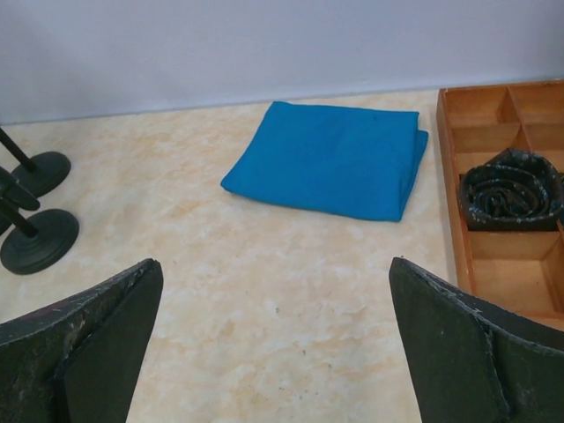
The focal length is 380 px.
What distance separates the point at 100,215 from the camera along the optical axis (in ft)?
1.897

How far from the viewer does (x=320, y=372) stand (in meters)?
0.364

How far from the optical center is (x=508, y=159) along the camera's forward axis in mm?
392

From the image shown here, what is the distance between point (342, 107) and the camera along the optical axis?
592 millimetres

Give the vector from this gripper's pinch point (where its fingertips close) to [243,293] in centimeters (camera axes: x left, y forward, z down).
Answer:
(4.2, 29.0, 7.2)

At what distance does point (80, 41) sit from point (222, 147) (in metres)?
0.350

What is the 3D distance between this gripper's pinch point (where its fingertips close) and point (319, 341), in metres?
0.262

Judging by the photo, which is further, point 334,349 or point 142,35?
point 142,35

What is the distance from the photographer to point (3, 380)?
0.064 metres

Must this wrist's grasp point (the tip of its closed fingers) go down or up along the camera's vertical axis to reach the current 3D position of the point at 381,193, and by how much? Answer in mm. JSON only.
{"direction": "up", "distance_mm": 44}

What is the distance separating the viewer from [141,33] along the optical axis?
66.6 cm

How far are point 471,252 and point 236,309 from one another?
260 millimetres

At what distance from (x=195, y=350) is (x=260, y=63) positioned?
1.618ft

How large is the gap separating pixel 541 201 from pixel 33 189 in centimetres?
72.0

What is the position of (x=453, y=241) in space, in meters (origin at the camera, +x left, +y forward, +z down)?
(-0.189, 0.415, 0.032)

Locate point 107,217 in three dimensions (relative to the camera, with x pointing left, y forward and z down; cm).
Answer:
(26.1, 57.3, 0.9)

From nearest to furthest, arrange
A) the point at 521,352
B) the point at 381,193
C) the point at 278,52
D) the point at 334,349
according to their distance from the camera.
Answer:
the point at 521,352 → the point at 334,349 → the point at 381,193 → the point at 278,52

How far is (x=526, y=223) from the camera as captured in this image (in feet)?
1.153

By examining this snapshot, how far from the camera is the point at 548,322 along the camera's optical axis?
0.309 metres

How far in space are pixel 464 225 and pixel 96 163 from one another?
59.8 centimetres

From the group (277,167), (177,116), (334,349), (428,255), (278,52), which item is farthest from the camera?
(177,116)

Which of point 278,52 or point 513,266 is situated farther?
point 278,52

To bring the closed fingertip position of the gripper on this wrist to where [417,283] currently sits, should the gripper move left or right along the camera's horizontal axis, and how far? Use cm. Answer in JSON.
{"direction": "right", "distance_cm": 4.5}

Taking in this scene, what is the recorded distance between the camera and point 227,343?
1.323 ft

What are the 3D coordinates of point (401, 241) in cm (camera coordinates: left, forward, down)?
(-13.9, 44.2, 3.4)

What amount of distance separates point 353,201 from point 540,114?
0.982 feet

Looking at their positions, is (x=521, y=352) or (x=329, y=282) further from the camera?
(x=329, y=282)
